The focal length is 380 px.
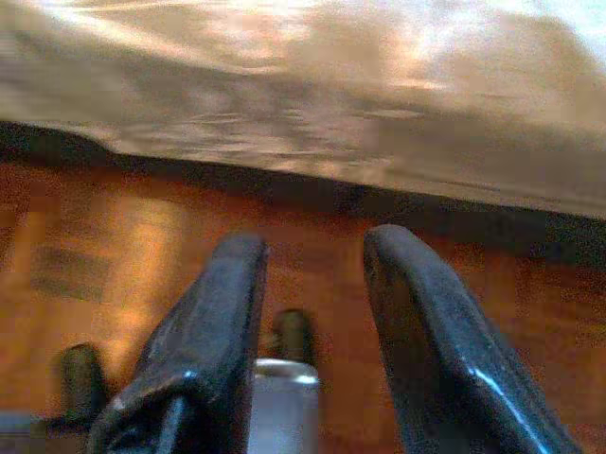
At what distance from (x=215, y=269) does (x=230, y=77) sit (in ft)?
0.947

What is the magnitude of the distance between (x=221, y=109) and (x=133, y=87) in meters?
0.082

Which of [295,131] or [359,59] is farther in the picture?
[295,131]

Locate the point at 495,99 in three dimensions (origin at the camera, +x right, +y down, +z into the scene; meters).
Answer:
(0.156, -0.098, 0.294)

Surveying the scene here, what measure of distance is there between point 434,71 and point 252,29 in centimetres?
14.2

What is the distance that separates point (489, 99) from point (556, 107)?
53mm

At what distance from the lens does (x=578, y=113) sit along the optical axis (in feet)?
0.962

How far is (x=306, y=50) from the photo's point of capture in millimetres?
290

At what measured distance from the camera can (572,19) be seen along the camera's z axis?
0.888 ft

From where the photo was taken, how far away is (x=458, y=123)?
318mm

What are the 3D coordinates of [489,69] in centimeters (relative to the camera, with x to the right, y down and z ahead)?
(14.6, -11.8, 28.4)

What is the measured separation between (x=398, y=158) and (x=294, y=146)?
0.371ft

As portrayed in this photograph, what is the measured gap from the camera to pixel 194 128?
1.378ft

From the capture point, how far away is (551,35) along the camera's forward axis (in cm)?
27.3

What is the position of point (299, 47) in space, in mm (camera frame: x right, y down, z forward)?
(1, -135, 289)

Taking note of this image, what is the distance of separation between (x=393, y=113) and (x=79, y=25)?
0.864 feet

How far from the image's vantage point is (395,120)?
1.108 feet

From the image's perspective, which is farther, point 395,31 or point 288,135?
point 288,135

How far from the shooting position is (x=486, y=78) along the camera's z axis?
0.942ft

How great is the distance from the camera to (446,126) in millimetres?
325

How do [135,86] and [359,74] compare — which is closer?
[359,74]
